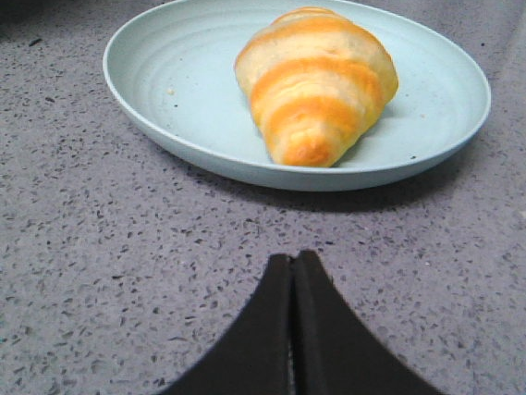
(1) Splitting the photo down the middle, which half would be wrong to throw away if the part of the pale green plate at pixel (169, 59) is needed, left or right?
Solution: left
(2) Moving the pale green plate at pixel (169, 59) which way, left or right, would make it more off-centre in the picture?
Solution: left
